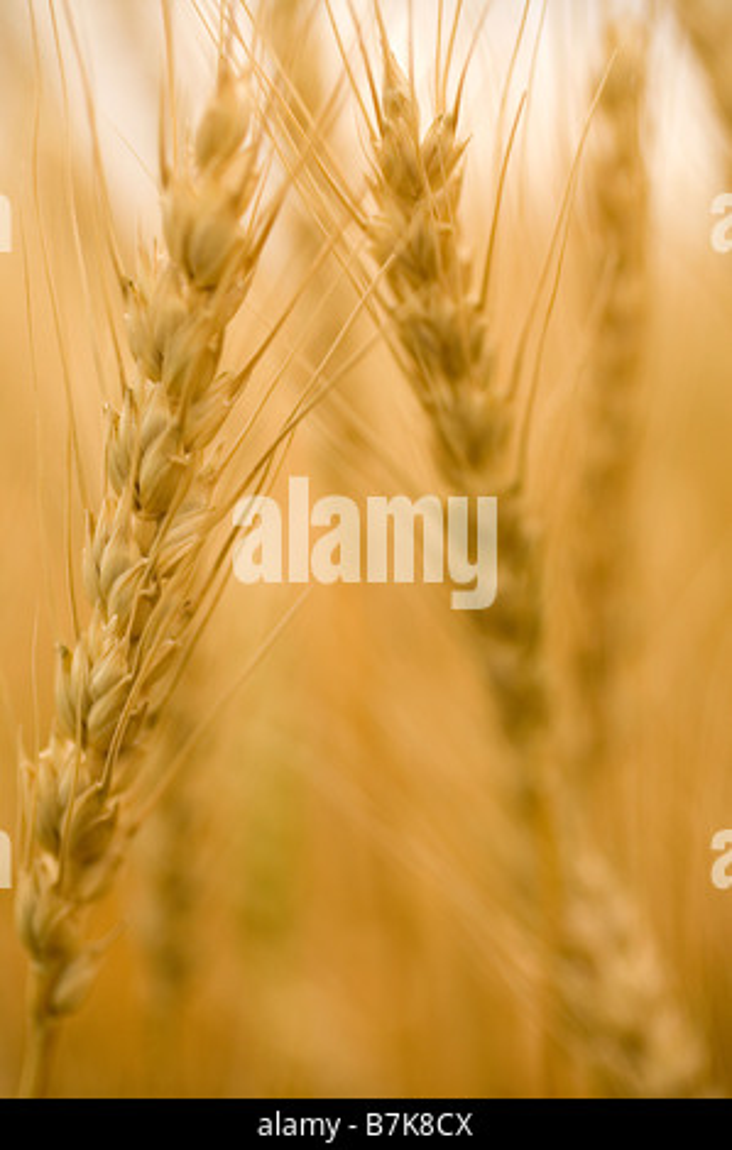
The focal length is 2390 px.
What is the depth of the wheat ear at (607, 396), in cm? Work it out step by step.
Edge pixels: (625, 23), (597, 765)
Actual size ≈ 9.1 cm
Size in pixels = √((625 − 597)² + (765 − 23)²) = 743 px
Depth = focal length × actual size ÷ size in pixels = 2390 × 9.1 ÷ 743 = 29.3 cm
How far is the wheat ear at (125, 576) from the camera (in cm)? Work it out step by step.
Edge pixels: (229, 64), (34, 1094)
Actual size ≈ 9.9 cm
Size in pixels = √((229 − 34)² + (1094 − 64)²) = 1048 px
Depth = focal length × actual size ÷ size in pixels = 2390 × 9.9 ÷ 1048 = 22.6 cm
